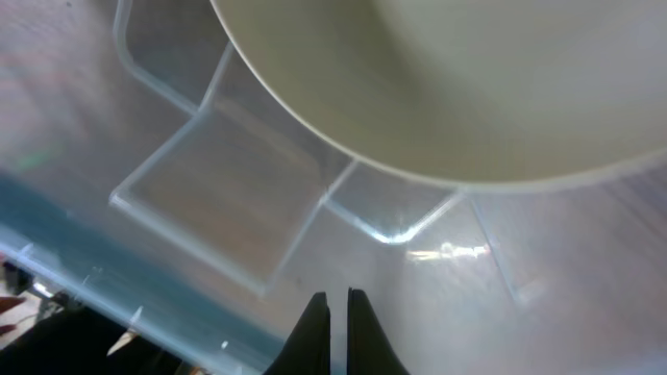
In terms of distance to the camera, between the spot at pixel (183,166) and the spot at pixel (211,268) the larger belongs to the spot at pixel (211,268).
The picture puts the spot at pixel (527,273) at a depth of 24.9 cm.
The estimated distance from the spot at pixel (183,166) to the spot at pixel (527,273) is 27.7 cm.
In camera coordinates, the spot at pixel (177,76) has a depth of 22.9 cm.
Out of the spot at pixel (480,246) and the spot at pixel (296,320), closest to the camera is the spot at pixel (480,246).
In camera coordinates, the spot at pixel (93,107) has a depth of 26.1 cm.
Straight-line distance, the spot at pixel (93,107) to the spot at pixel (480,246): 31.3 cm.
